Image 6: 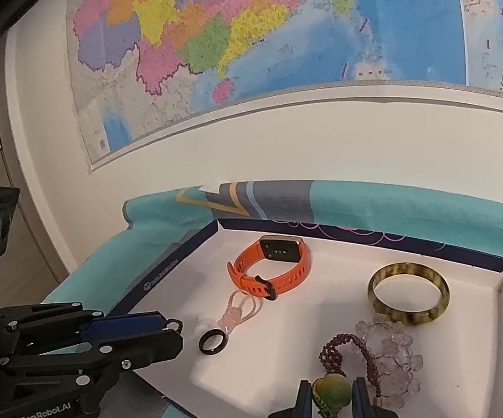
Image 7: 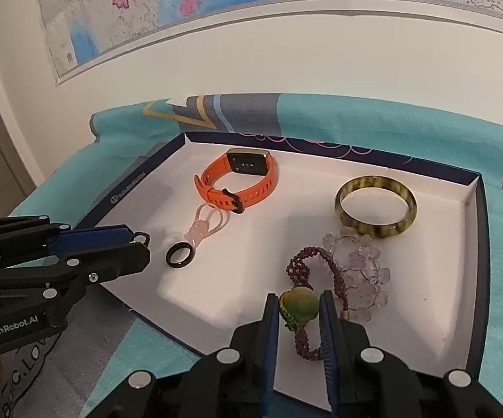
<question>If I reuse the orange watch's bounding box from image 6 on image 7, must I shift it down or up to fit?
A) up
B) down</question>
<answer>A</answer>
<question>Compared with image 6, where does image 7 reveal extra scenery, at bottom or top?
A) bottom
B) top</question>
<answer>A</answer>
